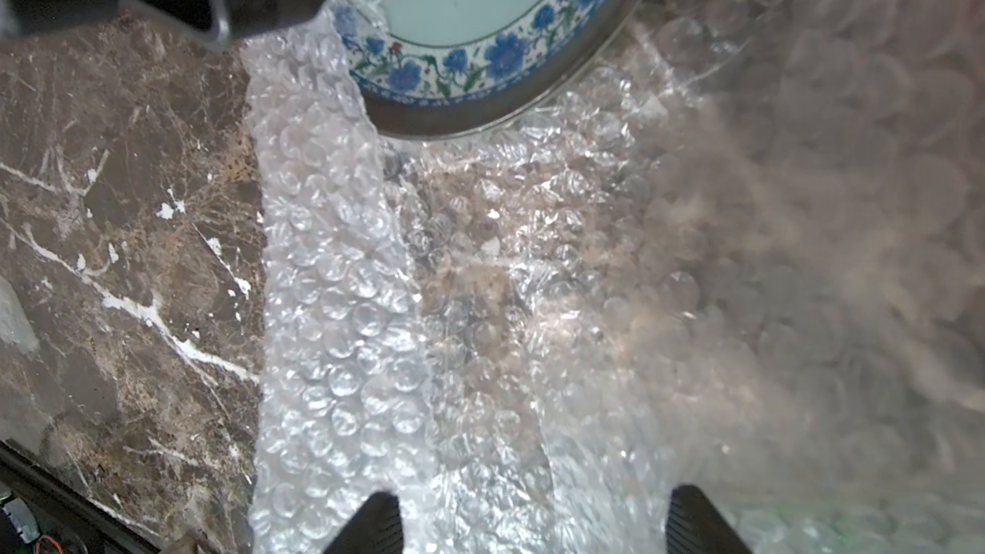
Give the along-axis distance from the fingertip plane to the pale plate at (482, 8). 0.083m
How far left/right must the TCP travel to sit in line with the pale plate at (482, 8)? left: 0.015m
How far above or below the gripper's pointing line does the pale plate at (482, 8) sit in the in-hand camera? up: 0.084m
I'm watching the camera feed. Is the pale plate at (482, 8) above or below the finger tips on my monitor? above
